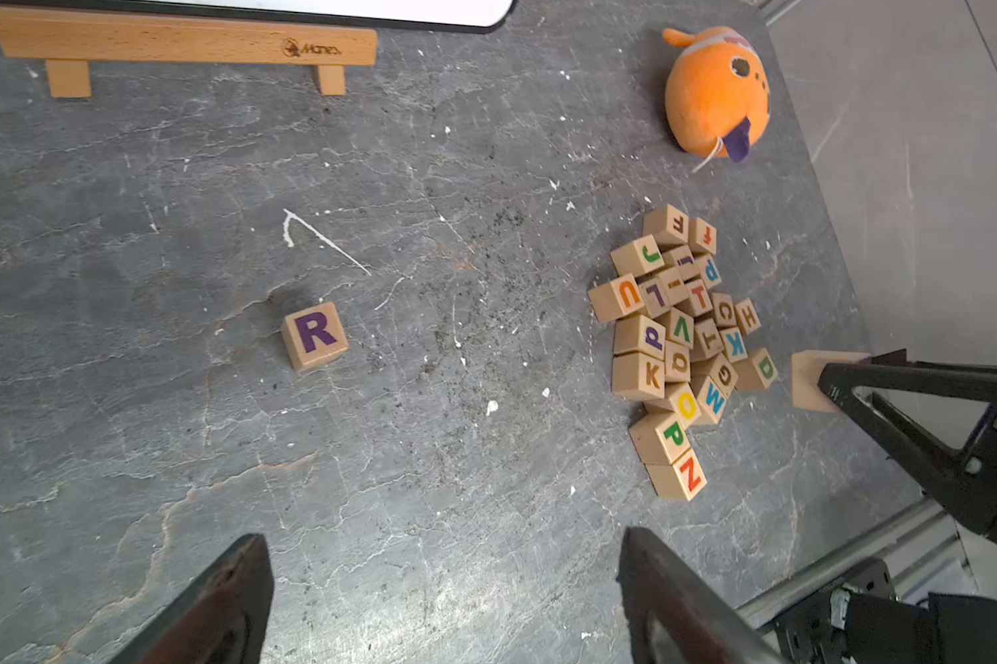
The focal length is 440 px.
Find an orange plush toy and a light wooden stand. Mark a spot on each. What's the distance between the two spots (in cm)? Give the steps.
Orange plush toy: at (717, 84), depth ≈ 43.7 cm
Light wooden stand: at (69, 37), depth ≈ 21.8 cm
Offset across the image ≈ 46.1 cm
Depth offset = 43.7 - 21.8 = 21.9 cm
Straight-line distance = √(offset across the image² + depth offset²) = √(46.1² + 21.9²) = 51.0 cm
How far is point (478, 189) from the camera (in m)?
0.371
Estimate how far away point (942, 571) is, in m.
0.540
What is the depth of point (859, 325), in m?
0.606
